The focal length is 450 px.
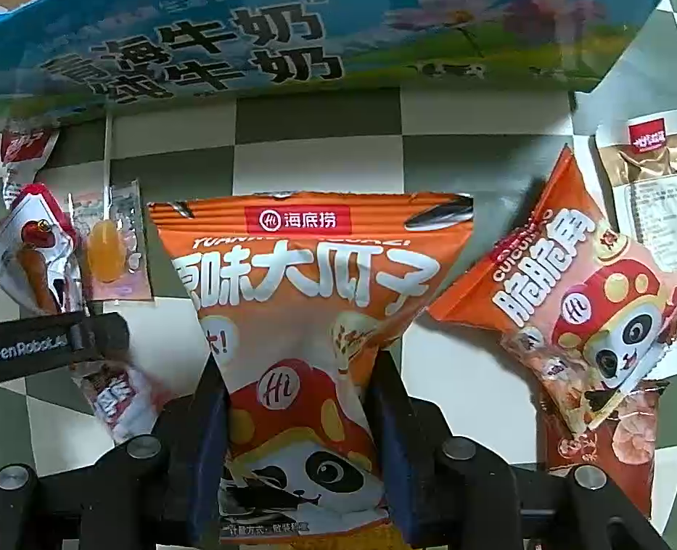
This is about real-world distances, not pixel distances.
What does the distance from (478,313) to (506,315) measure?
0.041 ft

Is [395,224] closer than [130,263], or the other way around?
[395,224]

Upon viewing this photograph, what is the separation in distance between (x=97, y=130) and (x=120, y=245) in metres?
0.07

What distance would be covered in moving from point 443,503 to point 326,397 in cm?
3.9

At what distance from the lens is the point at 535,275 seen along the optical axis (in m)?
0.17

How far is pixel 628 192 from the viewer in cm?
17.7

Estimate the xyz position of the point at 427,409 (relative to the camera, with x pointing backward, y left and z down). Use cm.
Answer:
(-9.3, -2.0, 2.9)

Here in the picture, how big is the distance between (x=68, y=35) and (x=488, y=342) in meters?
0.20

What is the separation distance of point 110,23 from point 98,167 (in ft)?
0.41

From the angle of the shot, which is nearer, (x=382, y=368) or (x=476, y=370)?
(x=382, y=368)

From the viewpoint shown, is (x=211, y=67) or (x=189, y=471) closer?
(x=189, y=471)

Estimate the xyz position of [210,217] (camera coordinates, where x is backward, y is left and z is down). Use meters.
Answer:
(-0.100, 0.030, -0.013)

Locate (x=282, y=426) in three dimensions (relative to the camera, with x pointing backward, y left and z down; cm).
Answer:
(-9.9, 1.2, 3.5)

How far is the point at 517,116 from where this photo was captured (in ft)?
0.61

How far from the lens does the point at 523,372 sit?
0.19 meters

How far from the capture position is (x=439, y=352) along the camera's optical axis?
0.622 ft

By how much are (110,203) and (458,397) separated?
0.20 meters

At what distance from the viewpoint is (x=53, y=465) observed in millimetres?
236

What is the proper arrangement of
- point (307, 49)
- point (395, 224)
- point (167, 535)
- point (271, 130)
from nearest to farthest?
point (167, 535), point (395, 224), point (307, 49), point (271, 130)

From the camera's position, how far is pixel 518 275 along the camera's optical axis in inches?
6.65

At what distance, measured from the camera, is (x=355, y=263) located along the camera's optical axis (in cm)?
9.5

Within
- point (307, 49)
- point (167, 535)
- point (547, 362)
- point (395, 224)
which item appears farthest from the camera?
point (547, 362)

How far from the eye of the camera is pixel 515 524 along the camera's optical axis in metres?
0.06
